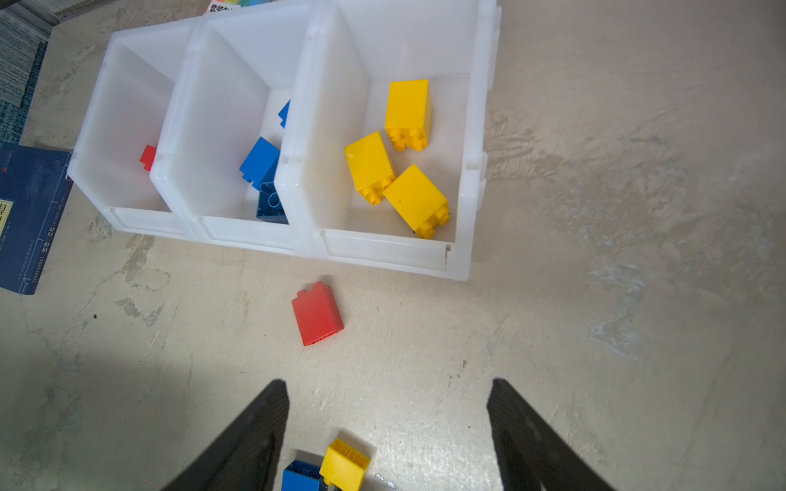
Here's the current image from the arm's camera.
Q: Reading the picture as a north-up map, is the yellow brick at (x=418, y=201) further south than the blue lego at (x=301, y=474)?
1: yes
2: no
A: 2
Q: After rotating the image 180 degrees, would the yellow brick at (x=418, y=201) be shown lower than the blue lego at (x=301, y=474)?
1: yes
2: no
A: 1
